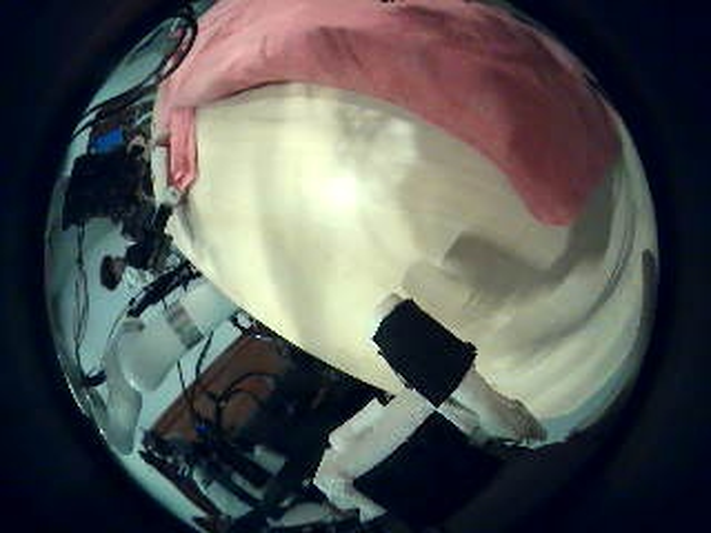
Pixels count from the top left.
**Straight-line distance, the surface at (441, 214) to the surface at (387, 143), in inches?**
~1.5 inches

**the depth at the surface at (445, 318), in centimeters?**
~9.1 centimeters

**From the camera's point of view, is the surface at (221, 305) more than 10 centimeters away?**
yes

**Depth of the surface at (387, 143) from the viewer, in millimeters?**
~62 millimeters

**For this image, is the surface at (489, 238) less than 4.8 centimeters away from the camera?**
no

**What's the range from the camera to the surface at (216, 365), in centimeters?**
~104.8 centimeters

